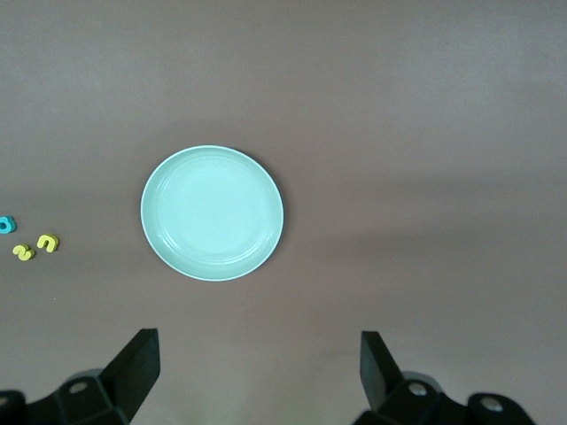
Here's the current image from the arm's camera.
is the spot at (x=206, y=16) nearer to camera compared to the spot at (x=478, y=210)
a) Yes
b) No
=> a
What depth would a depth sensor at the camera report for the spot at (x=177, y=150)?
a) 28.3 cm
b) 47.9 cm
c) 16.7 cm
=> b
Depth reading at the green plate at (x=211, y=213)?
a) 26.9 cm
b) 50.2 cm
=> b
